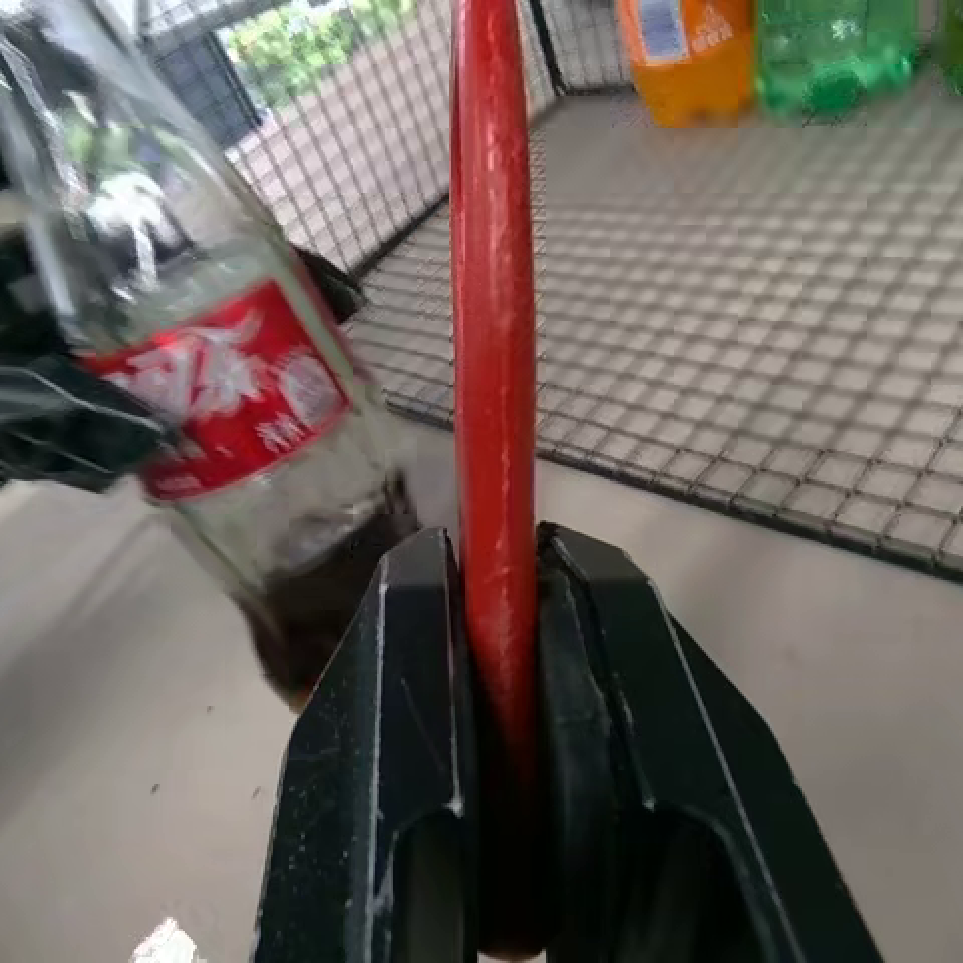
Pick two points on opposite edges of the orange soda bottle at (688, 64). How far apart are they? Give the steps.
Physical span ≈ 5.0 cm
Opposite edges: (632, 64), (753, 64)
Span in pixels = 753 - 632 = 121 px
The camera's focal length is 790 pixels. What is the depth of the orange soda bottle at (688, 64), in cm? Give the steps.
Depth = focal length * physical span / span in pixels = 790 * 5.0 / 121 = 32.6 cm
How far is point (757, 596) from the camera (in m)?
0.195
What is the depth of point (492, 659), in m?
0.069
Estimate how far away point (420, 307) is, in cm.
35.5
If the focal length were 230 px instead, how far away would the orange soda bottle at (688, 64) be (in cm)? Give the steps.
Depth = focal length * physical span / span in pixels = 230 * 5.0 / 121 = 9.5 cm
